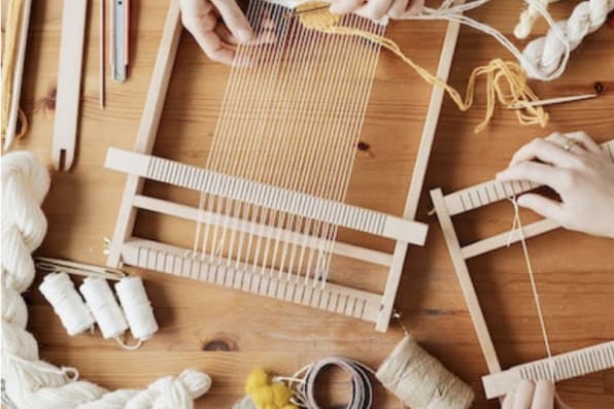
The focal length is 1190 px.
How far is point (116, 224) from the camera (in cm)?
123.8
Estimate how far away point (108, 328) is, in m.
1.238
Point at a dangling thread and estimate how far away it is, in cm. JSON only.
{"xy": [532, 278], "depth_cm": 127.4}
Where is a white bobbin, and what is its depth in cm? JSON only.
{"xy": [67, 303], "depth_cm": 123.3}
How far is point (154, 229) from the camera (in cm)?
126.1
